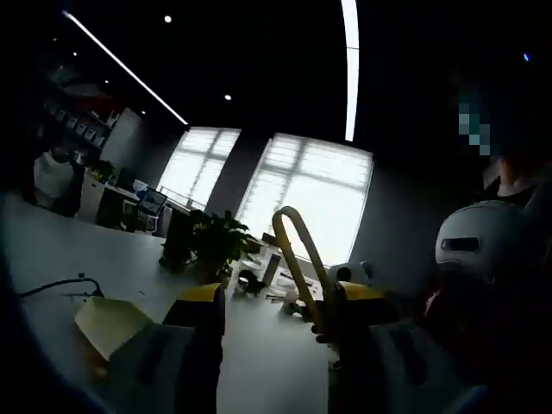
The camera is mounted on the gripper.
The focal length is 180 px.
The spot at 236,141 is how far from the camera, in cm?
I'd say 306.1 cm.
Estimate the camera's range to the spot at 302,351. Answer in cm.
Approximately 44.2 cm.
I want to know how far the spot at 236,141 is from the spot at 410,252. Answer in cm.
Around 323.7 cm, point to point.
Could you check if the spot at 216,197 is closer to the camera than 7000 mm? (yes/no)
Yes.
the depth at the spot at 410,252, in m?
Somewhere near 1.823 m.
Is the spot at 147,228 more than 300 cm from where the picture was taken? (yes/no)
No.
